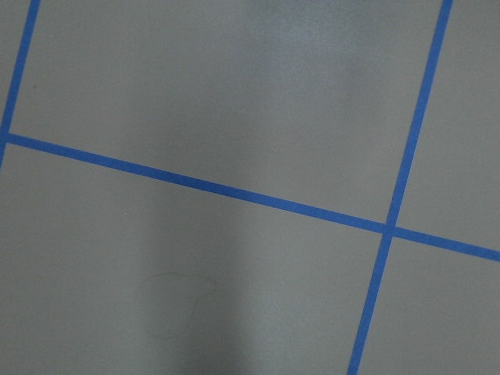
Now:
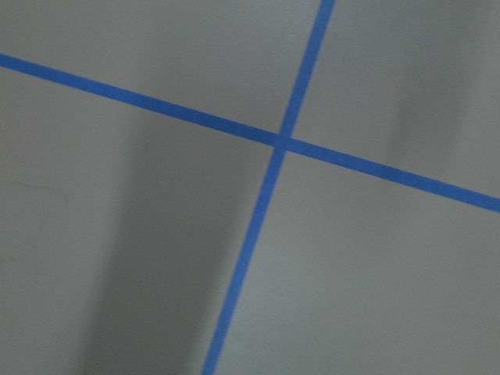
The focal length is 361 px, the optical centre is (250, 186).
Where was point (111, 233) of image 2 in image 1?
[251, 309]
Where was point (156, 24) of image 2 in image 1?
[284, 143]
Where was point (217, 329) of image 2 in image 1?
out of view
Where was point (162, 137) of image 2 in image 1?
[291, 229]
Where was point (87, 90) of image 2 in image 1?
[229, 195]
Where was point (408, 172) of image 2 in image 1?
[484, 247]
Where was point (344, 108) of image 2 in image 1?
[433, 202]
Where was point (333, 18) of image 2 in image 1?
[420, 135]
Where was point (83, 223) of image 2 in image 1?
[227, 302]
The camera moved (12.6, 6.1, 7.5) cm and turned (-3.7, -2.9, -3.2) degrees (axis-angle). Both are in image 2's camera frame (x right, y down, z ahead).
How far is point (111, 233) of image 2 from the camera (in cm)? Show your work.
Match in image 1: (251, 309)
Lens distortion: small
Without the rotation = (251, 309) rotated by (3.7, 2.9, 3.2) degrees = (263, 284)
Parallax in x = 263 - 111 = 152 px
Pixels from centre = 263 - 250 = 13 px
Depth = (focal length · move right - pixels from centre · move ahead) / parallax = (361 · 12.6 - 13 · 7.5) / 152 = (4548.6 - 97.5) / 152 = 4451.1 / 152 = 29.3 cm
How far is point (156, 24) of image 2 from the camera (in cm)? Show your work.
Match in image 1: (284, 143)
Lens distortion: small
Without the rotation = (284, 143) rotated by (3.7, 2.9, 3.2) degrees = (306, 121)
Parallax in x = 306 - 156 = 150 px
Pixels from centre = 306 - 250 = 56 px
Depth = (focal length · move right - pixels from centre · move ahead) / parallax = (361 · 12.6 - 56 · 7.5) / 150 = (4548.6 - 420) / 150 = 4128.6 / 150 = 27.5 cm
